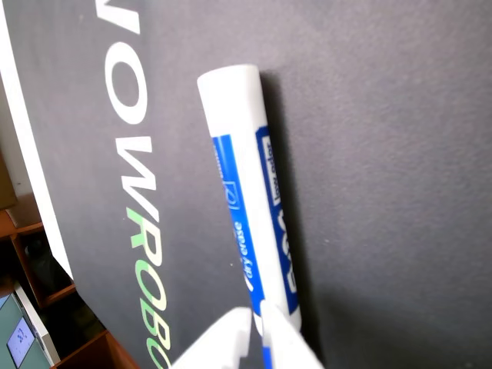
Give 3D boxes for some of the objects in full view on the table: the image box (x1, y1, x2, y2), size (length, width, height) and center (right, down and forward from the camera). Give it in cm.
blue white dry-erase marker: [198, 65, 301, 334], [8.7, 1.4, 1.7], [0.6, 0.8, 8.9] cm

